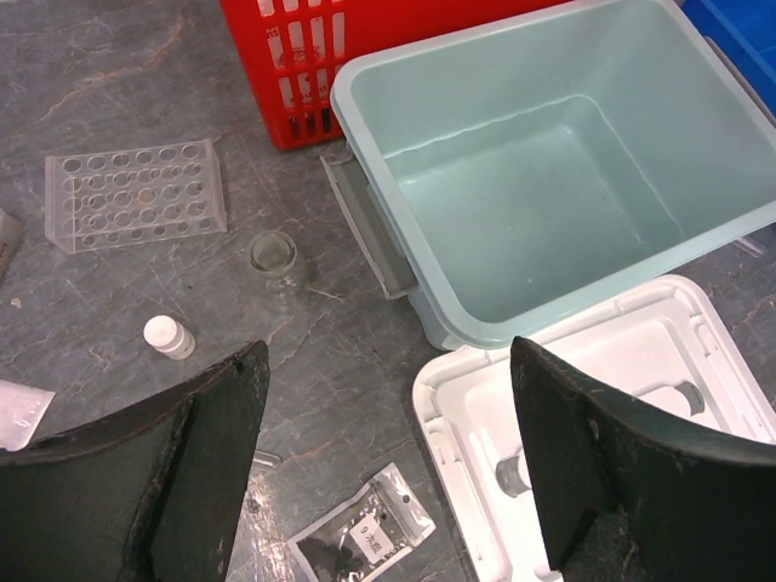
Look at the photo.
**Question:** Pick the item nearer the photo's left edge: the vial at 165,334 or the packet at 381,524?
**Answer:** the vial

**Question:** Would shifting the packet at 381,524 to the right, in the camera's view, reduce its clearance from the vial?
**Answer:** no

